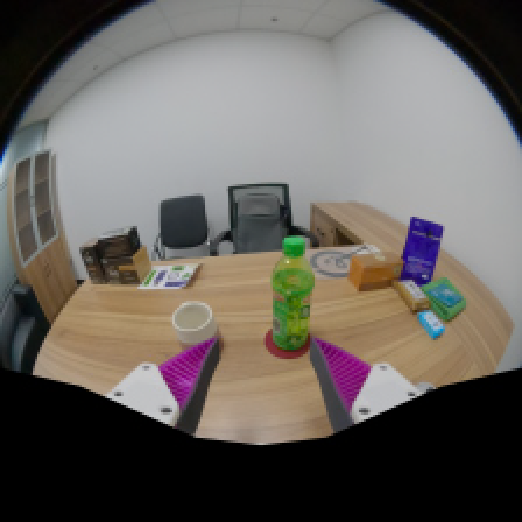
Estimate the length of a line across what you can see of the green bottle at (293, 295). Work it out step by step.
Physical span ~ 5.6 cm
Endpoints: (274, 294), (312, 297)
Span in the image = sqrt((312 - 274)**2 + (297 - 294)**2) = 38 px
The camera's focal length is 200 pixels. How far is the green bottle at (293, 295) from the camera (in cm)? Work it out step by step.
Distance from the camera = focal length * physical span / span in the image = 200 * 5.6 / 38 = 29.5 cm
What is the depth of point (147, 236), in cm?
163.3
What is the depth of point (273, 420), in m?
0.22
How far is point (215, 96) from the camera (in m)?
1.19
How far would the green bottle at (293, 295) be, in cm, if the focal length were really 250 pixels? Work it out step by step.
Distance from the camera = focal length * physical span / span in the image = 250 * 5.6 / 38 = 36.8 cm
